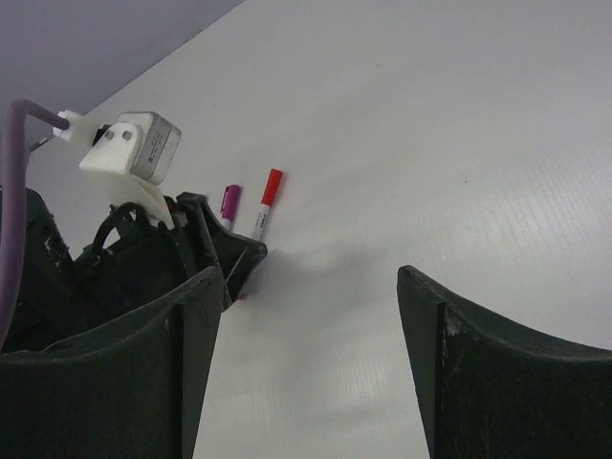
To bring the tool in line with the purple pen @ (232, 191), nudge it left.
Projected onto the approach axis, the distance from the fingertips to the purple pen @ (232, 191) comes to 219 mm.
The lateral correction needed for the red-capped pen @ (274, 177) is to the left.
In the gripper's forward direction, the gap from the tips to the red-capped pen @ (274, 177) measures 211 mm.
